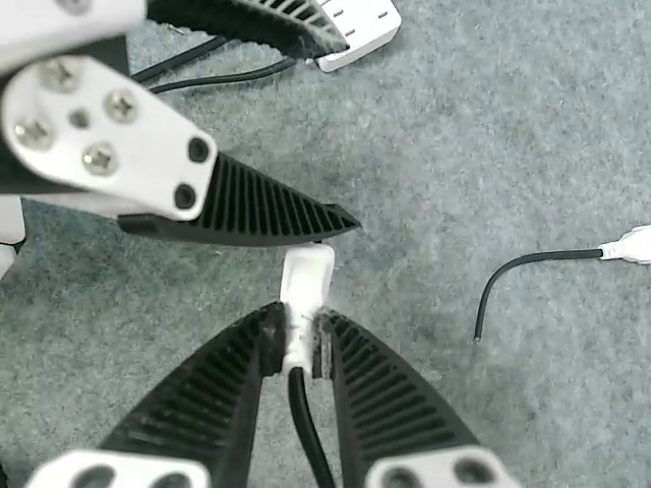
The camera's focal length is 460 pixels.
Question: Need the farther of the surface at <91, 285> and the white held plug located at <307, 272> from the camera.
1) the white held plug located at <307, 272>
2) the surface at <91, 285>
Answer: 2

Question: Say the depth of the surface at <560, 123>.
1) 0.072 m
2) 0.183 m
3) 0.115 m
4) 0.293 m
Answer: 4

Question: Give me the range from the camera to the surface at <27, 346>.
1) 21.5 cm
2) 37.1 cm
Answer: 1

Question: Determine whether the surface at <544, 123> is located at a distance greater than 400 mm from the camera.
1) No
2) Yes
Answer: 1

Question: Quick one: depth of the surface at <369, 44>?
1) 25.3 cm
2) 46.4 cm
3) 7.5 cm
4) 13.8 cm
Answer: 1

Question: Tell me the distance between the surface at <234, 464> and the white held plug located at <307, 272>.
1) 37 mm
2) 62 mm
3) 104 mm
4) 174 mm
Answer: 2

